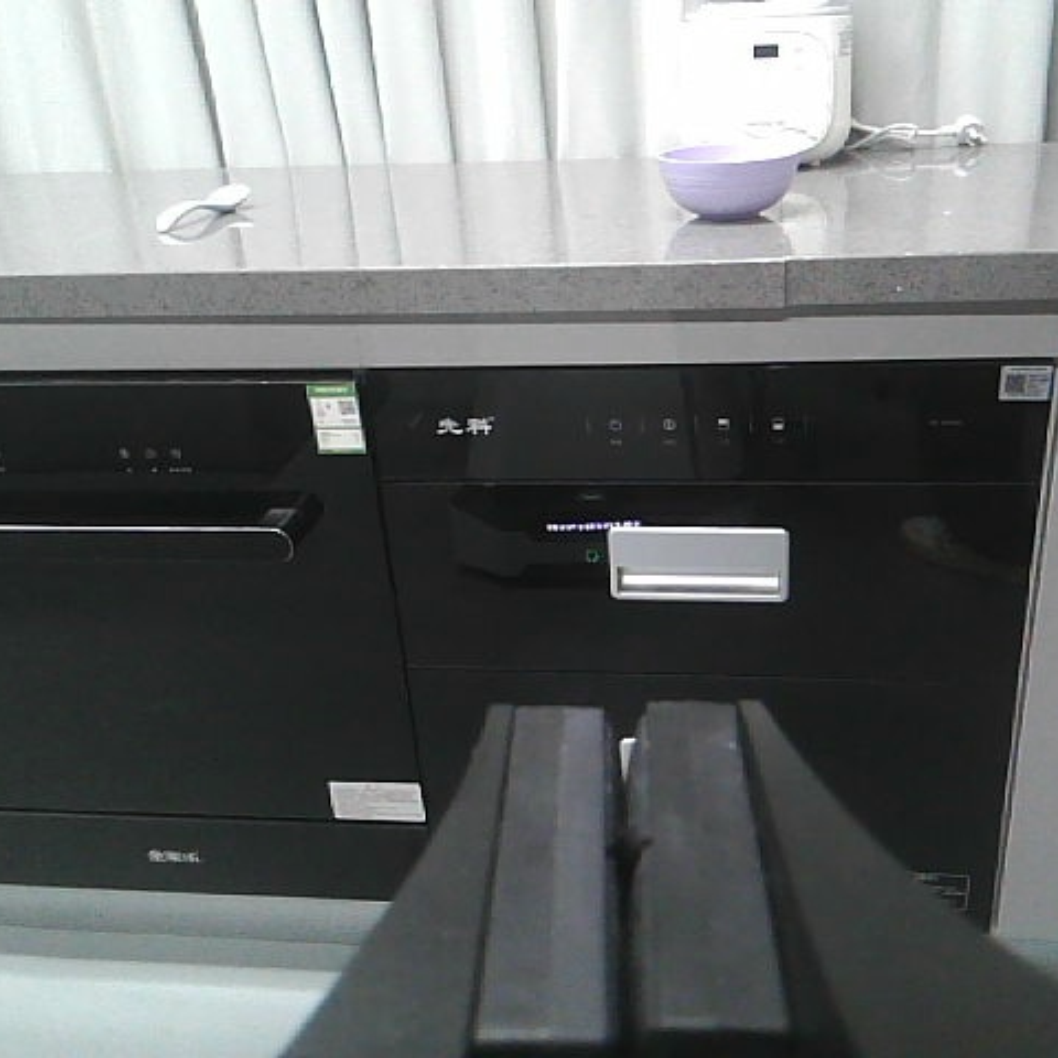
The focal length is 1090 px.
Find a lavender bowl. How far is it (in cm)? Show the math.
Location: (719, 181)
Opposite edges: (664, 182), (790, 182)
Apparent span = 790 - 664 = 126 px
Real span ≈ 11.5 cm
Distance from the camera = focal length · real span / apparent span = 1090 · 11.5 / 126 = 99.5 cm
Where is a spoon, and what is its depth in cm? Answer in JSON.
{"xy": [239, 192], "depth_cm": 121.3}
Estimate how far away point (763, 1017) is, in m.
0.070
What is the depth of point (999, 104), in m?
1.392
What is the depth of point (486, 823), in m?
0.089
